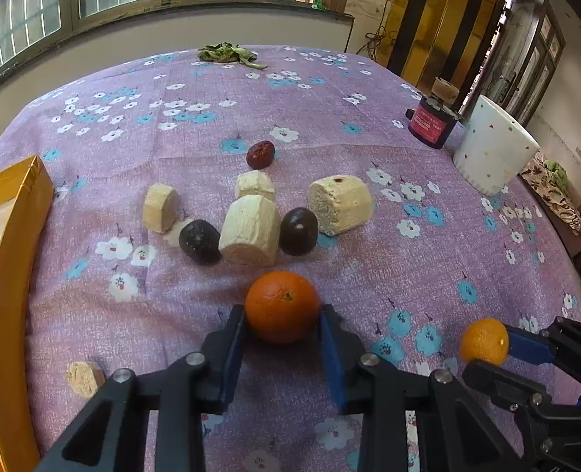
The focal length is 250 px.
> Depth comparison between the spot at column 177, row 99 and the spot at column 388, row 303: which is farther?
The spot at column 177, row 99
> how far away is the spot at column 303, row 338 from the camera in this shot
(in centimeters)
11.1 cm
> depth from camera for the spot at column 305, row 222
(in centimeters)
14.0 cm
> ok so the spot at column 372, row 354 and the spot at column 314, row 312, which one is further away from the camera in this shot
The spot at column 314, row 312
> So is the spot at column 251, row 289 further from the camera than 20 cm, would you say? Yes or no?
No
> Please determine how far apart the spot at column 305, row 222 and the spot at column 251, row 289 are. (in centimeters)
5.1 cm
